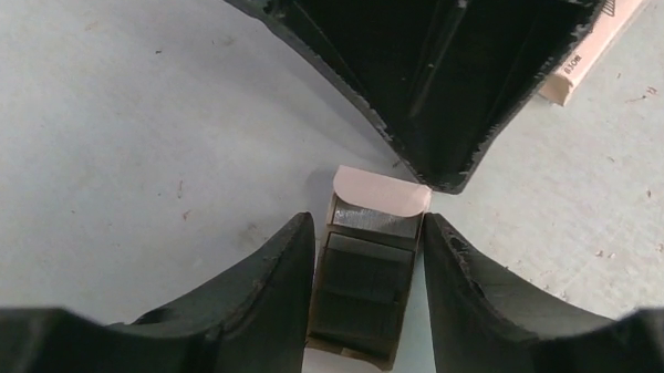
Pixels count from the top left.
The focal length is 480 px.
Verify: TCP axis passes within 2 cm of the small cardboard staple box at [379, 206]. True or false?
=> true
